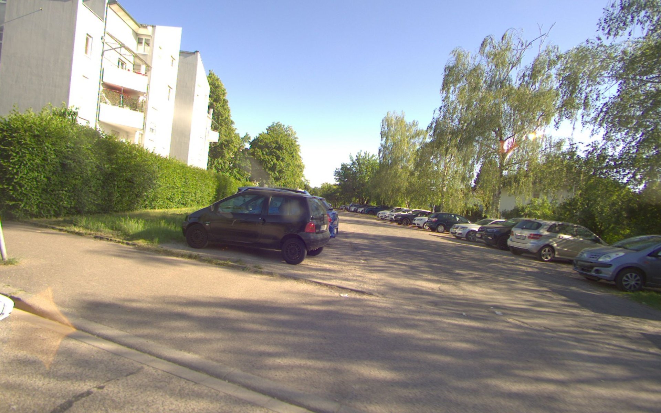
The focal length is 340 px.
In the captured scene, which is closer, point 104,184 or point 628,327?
point 628,327

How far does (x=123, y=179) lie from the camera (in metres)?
12.1

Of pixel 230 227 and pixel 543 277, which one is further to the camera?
pixel 543 277

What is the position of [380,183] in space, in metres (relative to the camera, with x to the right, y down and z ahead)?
(6.35, -4.08, 44.79)

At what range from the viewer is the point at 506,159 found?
25476 mm

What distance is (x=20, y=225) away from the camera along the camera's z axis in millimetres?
8207

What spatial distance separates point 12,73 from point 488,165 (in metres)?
32.3

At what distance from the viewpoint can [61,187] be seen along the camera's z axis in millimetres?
9335

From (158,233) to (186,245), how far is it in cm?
94

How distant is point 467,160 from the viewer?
26390 millimetres

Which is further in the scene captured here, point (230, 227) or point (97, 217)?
point (97, 217)

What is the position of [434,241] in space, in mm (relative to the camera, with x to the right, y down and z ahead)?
(4766, 1125, 15775)

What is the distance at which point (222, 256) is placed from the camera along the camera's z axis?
23.5 ft

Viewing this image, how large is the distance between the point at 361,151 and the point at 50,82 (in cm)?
5587

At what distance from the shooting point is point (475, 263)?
9.96 m

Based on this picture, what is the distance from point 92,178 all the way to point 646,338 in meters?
13.3

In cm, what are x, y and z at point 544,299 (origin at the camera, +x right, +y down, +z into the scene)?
(402, 152, 642)

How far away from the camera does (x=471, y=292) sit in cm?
635

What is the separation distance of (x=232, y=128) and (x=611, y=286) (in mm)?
62147

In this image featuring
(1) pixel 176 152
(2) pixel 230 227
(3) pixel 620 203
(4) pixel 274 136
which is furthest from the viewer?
(4) pixel 274 136

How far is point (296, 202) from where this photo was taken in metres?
7.38

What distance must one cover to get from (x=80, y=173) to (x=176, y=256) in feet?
19.1

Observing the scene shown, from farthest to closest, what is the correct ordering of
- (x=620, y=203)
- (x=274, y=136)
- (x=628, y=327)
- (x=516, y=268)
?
(x=274, y=136), (x=620, y=203), (x=516, y=268), (x=628, y=327)
